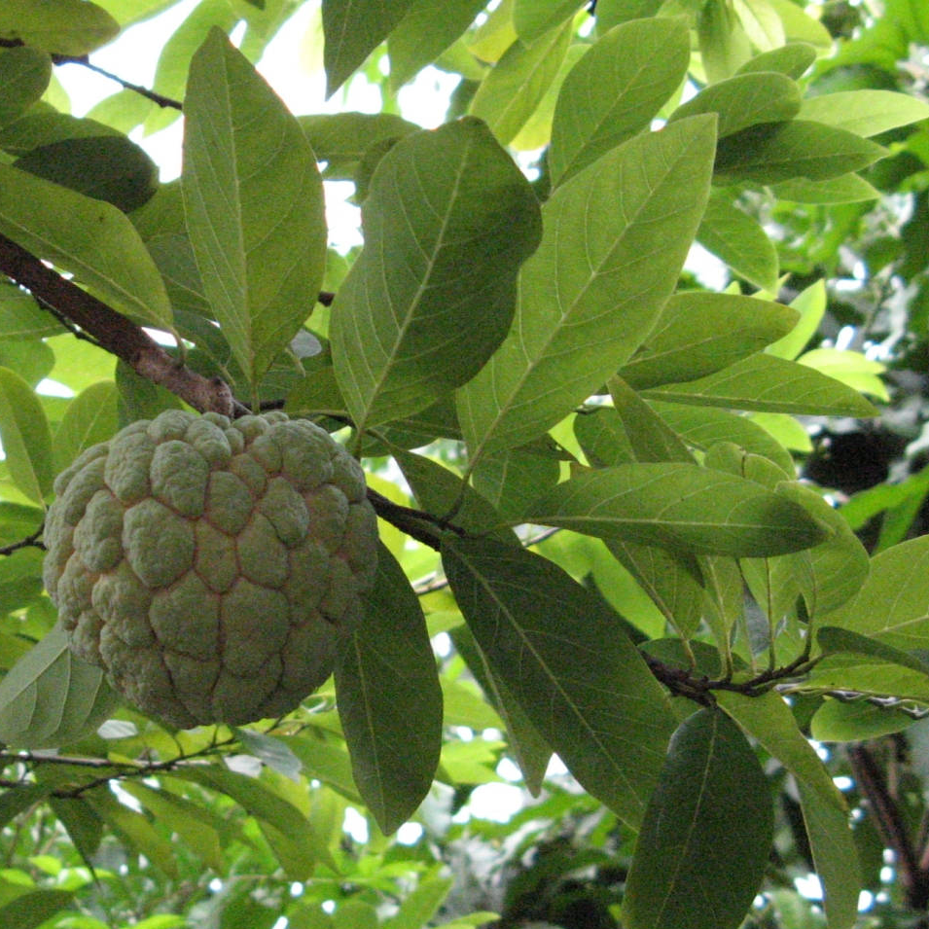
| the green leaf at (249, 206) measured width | 1.4 inches |
